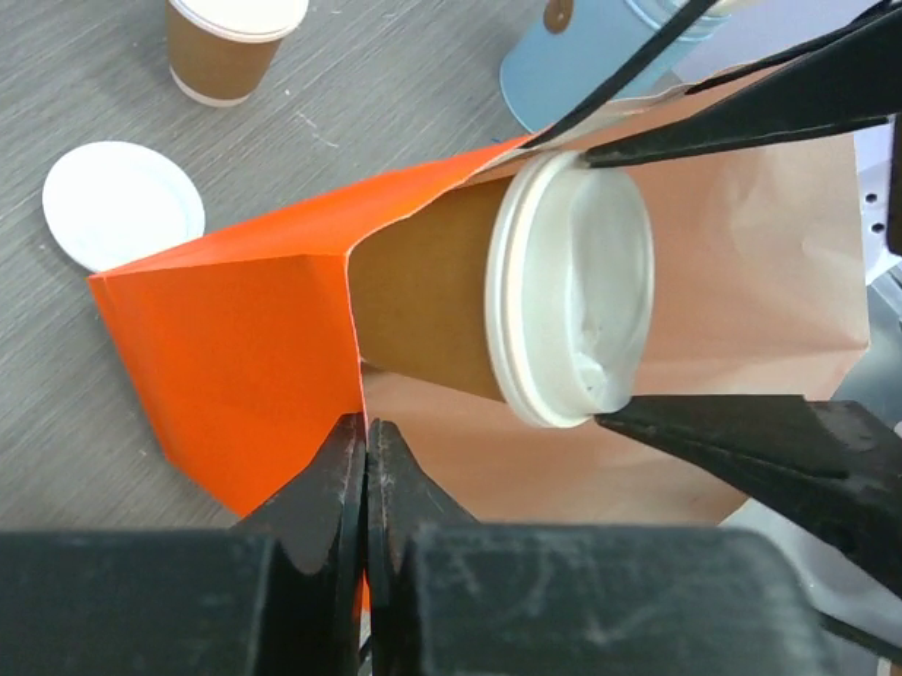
How far ahead along the tool axis is the cup at [428, 316] from the TCP?
Projected onto the approach axis, the distance from the fingertips to the cup at [428, 316] comes to 5.9 centimeters.
What's the distance between the gripper's fingertips and the orange paper bag at [238, 351]?
The gap between the jaw tips and the orange paper bag at [238, 351] is about 5.9 centimeters.
Could you estimate how far the pale blue tumbler at [588, 59] is from the fingertips of the gripper?
From the fingertips, the distance to the pale blue tumbler at [588, 59] comes to 43.9 centimeters.
What's the range from the camera to the loose white lid at [121, 205]?
The scene depth at the loose white lid at [121, 205] is 38.7 centimeters.
